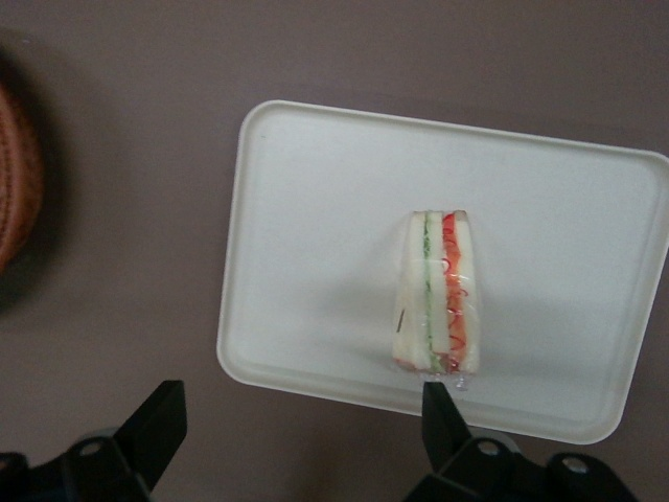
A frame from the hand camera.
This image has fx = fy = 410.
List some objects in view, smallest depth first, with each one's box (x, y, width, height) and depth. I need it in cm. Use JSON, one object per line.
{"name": "wrapped sandwich", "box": [393, 210, 87, 168], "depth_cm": 34.3}
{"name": "white tray", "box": [217, 101, 452, 342], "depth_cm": 34.9}

